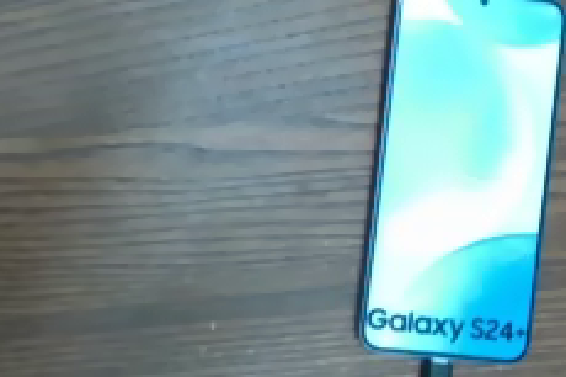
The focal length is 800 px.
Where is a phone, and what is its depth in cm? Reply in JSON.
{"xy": [478, 38], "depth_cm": 34.0}
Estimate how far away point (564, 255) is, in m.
0.35
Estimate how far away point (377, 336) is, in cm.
33.8
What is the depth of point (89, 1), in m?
0.33
